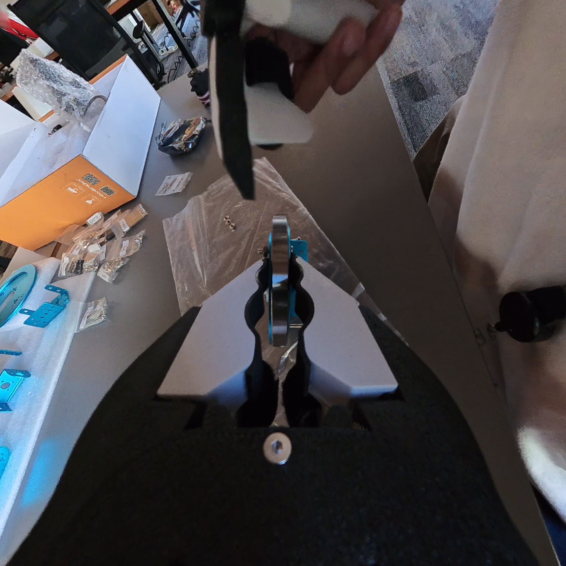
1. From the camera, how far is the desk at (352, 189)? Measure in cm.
Around 24.2 centimeters.
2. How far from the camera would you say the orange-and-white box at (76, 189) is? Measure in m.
Somewhere near 0.369 meters.
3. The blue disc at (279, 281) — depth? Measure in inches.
5.2 inches or so.
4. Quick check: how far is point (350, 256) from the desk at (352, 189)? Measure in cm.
Close to 7.7 centimeters.
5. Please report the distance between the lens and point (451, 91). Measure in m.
1.207 meters from the camera.
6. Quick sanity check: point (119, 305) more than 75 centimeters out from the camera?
no
